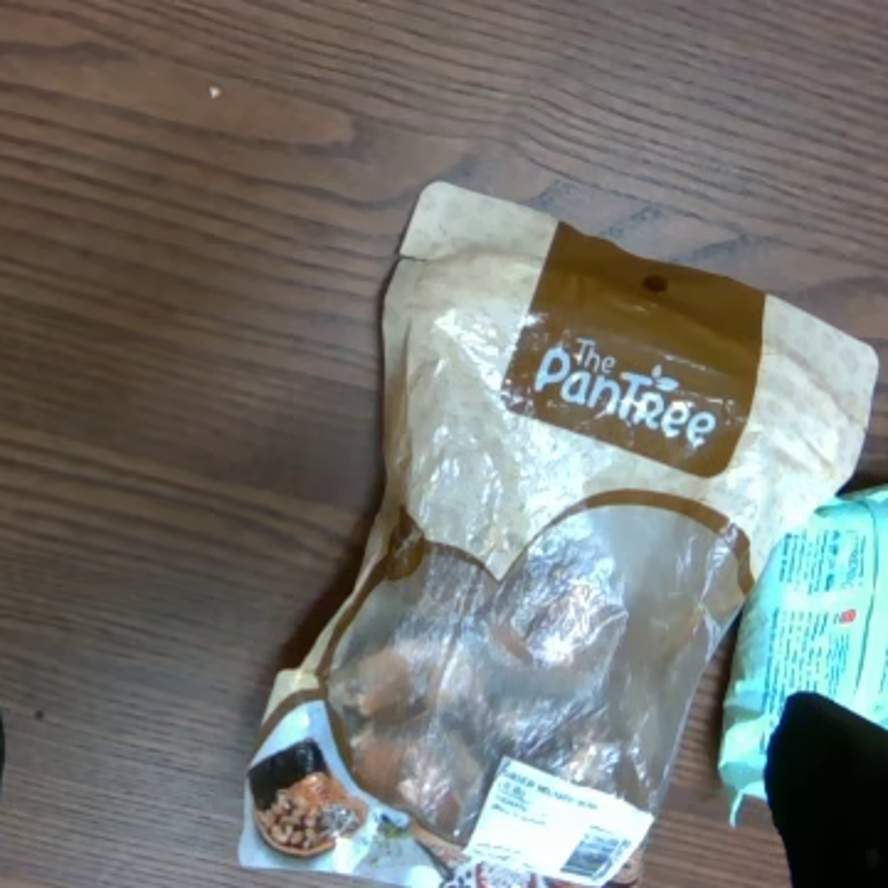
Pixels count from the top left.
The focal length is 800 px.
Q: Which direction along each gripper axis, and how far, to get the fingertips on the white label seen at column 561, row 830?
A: The fingertips will meet the white label seen at column 561, row 830 after a gripper-frame move of 5.9 cm right, 14.4 cm down and 10.0 cm forward.
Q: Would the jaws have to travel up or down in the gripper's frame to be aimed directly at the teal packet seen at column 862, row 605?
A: For pointing at the teal packet seen at column 862, row 605, the required vertical shift in the gripper frame is down.
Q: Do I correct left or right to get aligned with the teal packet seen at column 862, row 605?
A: Right, judging by the image.
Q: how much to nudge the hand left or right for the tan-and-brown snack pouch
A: 7.4 cm right.
